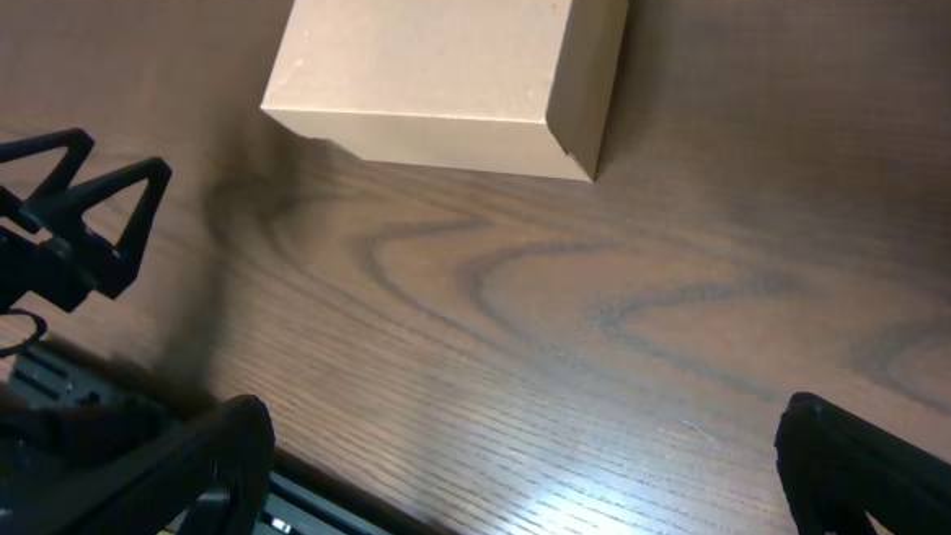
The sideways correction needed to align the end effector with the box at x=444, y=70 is 4.1 centimetres left.
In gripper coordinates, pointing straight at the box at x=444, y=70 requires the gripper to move up.
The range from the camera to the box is 28.4 centimetres.
